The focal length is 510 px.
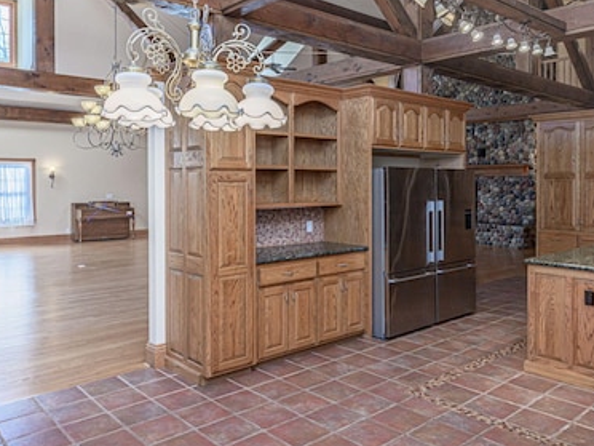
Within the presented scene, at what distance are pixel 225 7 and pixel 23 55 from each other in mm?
7119

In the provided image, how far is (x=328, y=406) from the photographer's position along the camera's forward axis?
134 inches

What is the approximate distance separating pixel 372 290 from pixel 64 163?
10.7 m

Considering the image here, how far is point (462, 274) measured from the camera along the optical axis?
5715 mm

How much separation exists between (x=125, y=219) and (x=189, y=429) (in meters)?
11.4

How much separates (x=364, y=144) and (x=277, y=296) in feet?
5.57

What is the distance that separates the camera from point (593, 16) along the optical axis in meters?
4.75

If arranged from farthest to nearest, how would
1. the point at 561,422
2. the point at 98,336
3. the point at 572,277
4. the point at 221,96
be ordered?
the point at 98,336 > the point at 572,277 > the point at 561,422 > the point at 221,96

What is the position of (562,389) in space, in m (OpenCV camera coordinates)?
(1.89, 1.19, 3.81)

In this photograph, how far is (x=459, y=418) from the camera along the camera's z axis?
328cm

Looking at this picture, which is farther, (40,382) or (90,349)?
(90,349)

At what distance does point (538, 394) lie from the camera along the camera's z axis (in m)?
3.71

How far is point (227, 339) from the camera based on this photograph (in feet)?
12.6

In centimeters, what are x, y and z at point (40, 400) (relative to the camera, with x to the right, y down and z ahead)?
(-177, 122, 341)

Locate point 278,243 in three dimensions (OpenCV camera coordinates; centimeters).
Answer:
(-19, 20, 496)

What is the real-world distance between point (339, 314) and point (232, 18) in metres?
2.69

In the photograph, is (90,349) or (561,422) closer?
(561,422)

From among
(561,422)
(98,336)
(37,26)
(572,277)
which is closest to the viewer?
(561,422)

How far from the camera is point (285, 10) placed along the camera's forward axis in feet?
14.1

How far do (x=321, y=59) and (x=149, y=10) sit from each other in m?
9.21

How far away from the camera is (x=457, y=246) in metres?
5.60

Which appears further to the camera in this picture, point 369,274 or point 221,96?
point 369,274

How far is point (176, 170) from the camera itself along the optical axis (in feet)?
13.2
